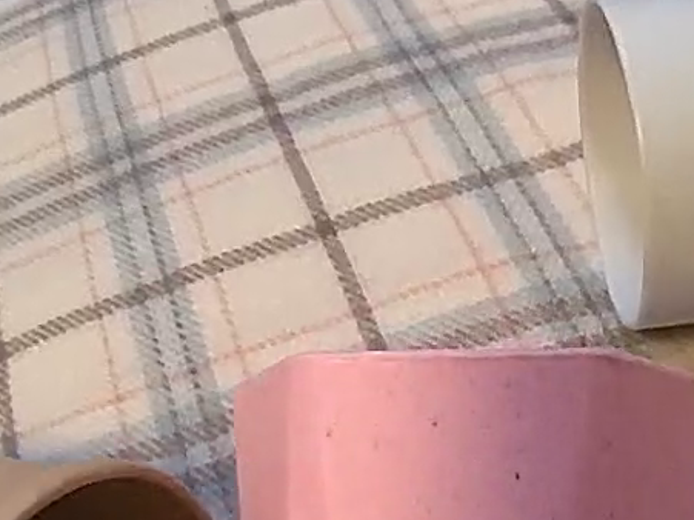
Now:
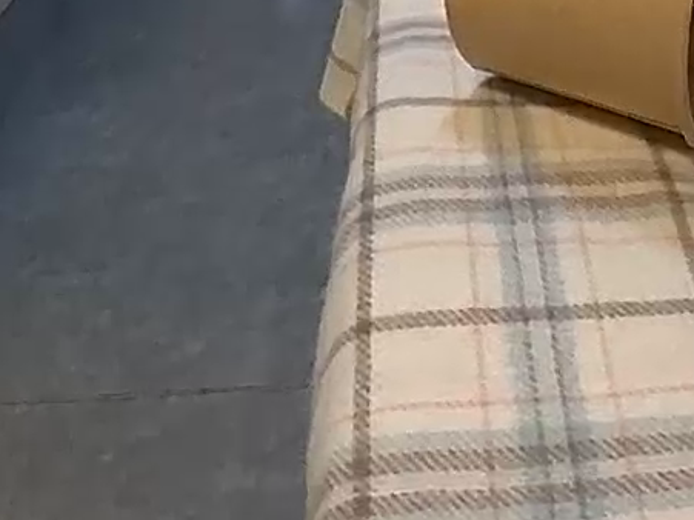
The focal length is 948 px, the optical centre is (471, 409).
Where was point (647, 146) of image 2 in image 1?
out of view
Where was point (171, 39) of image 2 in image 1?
out of view
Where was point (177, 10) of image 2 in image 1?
out of view
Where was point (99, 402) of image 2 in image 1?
out of view
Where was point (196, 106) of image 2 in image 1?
out of view
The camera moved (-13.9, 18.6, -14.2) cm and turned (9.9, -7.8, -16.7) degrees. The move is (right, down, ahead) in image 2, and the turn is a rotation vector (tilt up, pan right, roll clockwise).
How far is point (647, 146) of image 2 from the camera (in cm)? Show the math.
Match in image 1: out of view, so can't triangulate
Depth ~ 29.8 cm
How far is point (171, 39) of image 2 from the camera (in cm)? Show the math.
Match in image 1: out of view, so can't triangulate
Depth ~ 143.8 cm
